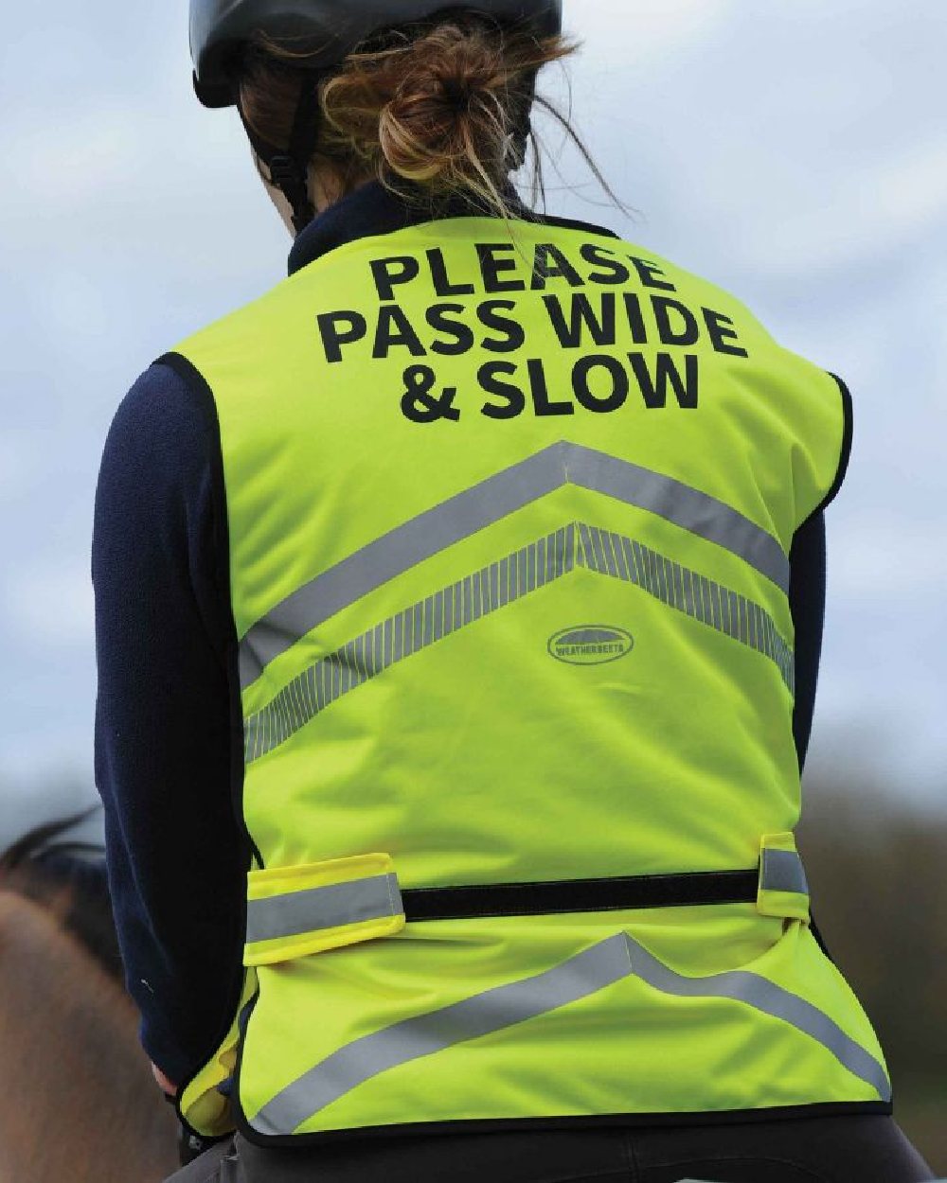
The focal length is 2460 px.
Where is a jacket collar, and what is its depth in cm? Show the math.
Position in the image: (393, 219)
Edge pixels: (298, 236), (611, 231)
Size in the image = sqrt((611 - 298)^2 + (236 - 231)^2) = 313 px
True size ≈ 21.7 cm
Depth = focal length * true size / size in the image = 2460 * 21.7 / 313 = 170.5 cm
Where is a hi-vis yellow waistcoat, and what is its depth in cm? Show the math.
Position in the image: (520, 694)
Edge pixels: (484, 218), (541, 1112)
Size in the image = sqrt((541 - 484)^2 + (1112 - 218)^2) = 896 px
True size ≈ 55.1 cm
Depth = focal length * true size / size in the image = 2460 * 55.1 / 896 = 151.3 cm
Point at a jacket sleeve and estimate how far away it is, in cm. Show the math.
Position in the image: (169, 719)
Edge pixels: (157, 364), (181, 1074)
Size in the image = sqrt((181 - 157)^2 + (1074 - 364)^2) = 710 px
True size ≈ 46.5 cm
Depth = focal length * true size / size in the image = 2460 * 46.5 / 710 = 161.1 cm
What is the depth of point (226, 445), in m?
1.52
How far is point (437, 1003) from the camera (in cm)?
143.6
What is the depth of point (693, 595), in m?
1.55
